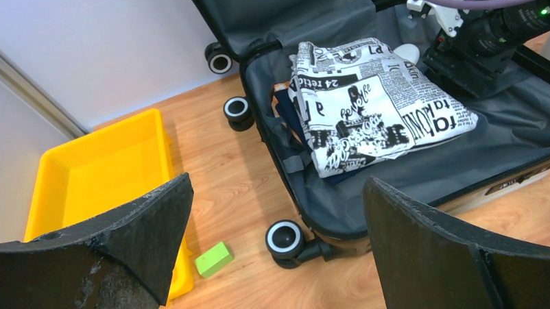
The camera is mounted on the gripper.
For reaching the small green block located at (217, 257), does the black wheel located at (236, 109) go up or down in the picture?
Answer:
Down.
Gripper needs to line up with the black wheel. Right or left?
Answer:
Left.
what side of the gripper is the small green block located at (217, 257) on, horizontally speaking, in this image?
Answer:
Left.
